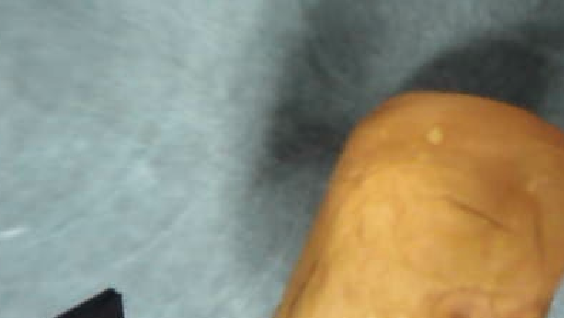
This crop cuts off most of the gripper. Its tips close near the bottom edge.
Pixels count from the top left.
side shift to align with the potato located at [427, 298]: right by 1.1 centimetres
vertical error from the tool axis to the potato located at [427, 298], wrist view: up by 1.1 centimetres
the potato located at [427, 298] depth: 10.8 centimetres
